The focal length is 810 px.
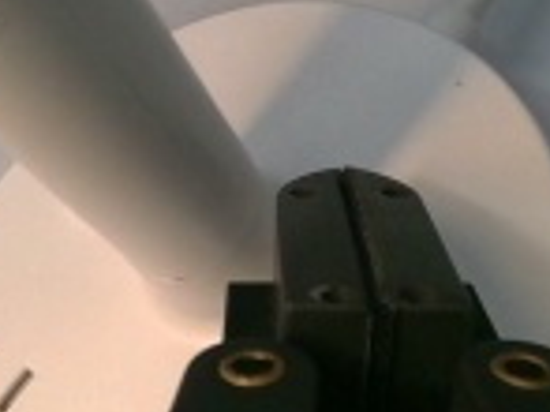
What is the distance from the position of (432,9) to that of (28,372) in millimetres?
109

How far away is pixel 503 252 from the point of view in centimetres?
11.5

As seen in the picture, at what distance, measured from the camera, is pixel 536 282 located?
0.368ft

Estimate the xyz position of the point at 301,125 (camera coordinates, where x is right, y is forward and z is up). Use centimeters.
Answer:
(0.4, 13.3, 1.3)

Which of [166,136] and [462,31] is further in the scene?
[462,31]

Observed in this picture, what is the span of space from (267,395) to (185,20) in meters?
0.145

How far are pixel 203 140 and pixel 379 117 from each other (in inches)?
1.70

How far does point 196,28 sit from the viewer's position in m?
0.150

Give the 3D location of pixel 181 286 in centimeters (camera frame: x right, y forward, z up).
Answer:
(-1.1, 9.8, -1.0)

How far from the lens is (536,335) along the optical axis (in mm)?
110

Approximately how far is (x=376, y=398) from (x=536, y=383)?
1.5cm

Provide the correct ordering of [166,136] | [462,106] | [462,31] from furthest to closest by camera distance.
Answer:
1. [462,31]
2. [462,106]
3. [166,136]

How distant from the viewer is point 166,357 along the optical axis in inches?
4.78

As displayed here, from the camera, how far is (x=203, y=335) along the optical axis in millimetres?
120

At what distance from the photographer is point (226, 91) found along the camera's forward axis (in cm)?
14.1

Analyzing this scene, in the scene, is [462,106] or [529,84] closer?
[462,106]

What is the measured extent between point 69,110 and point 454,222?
0.205 ft

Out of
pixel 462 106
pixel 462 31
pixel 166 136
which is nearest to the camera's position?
pixel 166 136

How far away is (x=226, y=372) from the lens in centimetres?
6.9

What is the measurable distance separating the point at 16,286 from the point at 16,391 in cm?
1.8

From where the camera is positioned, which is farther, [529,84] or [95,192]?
[529,84]

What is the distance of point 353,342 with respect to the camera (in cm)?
7.2

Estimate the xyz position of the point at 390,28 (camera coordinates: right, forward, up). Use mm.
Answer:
(20, 138, 30)
